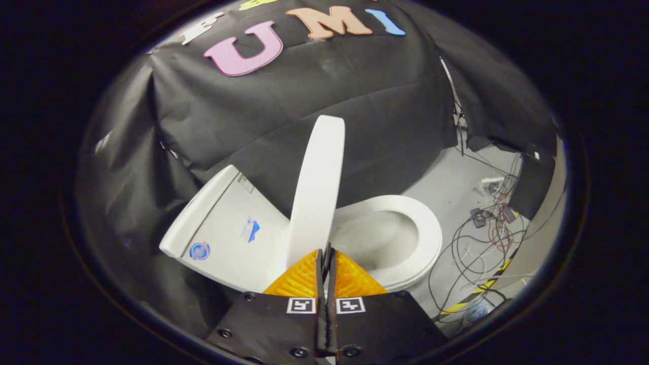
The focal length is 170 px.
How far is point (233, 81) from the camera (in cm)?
45.0
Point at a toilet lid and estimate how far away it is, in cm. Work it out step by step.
Position in the image: (318, 181)
Edge pixels: (296, 189), (337, 197)
Span in the image = sqrt((337 - 296)^2 + (197 - 189)^2) = 42 px
Actual span ≈ 3.2 cm
Depth = focal length * actual span / span in the image = 170 * 3.2 / 42 = 13.0 cm
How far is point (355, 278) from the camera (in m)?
0.09
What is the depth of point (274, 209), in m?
0.58
